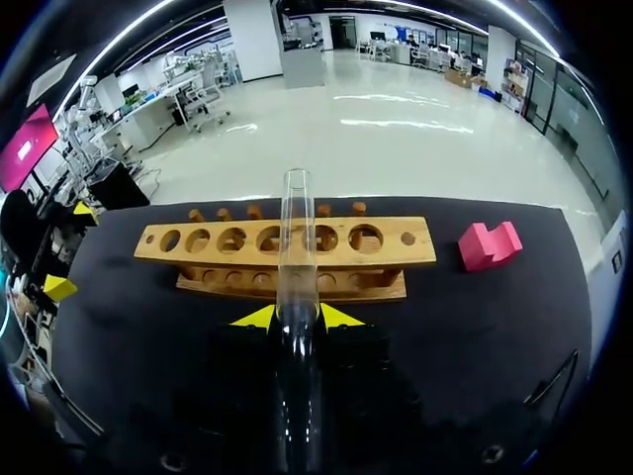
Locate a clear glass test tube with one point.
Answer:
(294, 238)

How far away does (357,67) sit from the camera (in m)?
3.52

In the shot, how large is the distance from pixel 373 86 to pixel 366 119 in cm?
145.3

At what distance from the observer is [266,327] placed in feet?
0.26

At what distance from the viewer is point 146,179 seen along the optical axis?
1.91m

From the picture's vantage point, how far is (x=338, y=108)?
227.1cm

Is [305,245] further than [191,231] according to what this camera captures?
No

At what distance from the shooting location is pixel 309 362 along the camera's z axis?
0.08 m

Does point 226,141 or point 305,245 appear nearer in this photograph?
point 305,245

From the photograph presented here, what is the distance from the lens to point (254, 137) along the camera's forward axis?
202.7 cm

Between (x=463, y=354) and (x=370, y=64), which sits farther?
(x=370, y=64)

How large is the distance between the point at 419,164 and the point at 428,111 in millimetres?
1455

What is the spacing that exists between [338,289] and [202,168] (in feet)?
6.64

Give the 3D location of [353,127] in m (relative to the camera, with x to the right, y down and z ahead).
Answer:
(0.522, -1.078, 1.954)

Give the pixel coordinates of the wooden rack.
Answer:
[198, 239]

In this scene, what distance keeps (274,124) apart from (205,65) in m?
1.56

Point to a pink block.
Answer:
(488, 244)

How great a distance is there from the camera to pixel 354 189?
1419mm

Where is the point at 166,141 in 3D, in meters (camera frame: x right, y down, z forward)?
(-2.118, -1.385, 2.517)

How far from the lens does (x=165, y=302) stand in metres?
0.20
